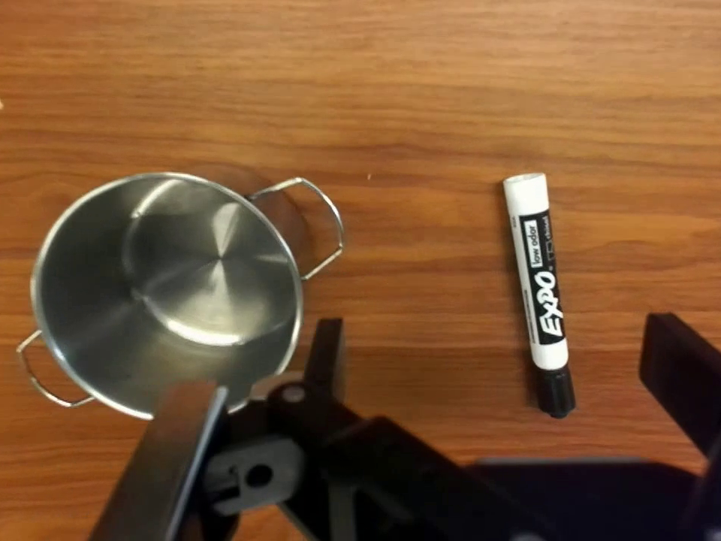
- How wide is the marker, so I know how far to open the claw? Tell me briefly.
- I'd say 1.8 cm.
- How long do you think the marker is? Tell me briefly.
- close to 12.5 cm
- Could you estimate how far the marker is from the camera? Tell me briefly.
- About 26.3 cm.
